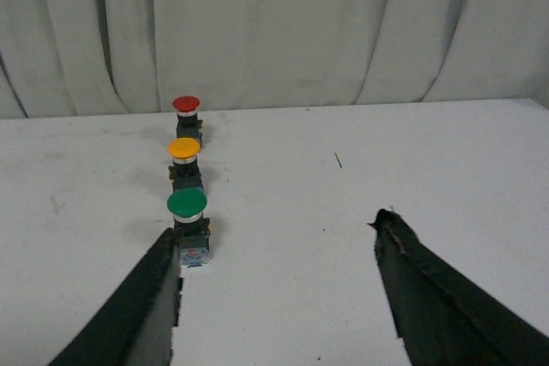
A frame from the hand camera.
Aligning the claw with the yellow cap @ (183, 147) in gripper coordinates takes 5.7 centimetres to the left and 18.5 centimetres down.
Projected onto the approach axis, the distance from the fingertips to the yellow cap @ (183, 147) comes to 34.1 centimetres.
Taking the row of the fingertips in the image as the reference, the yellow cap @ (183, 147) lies above it.
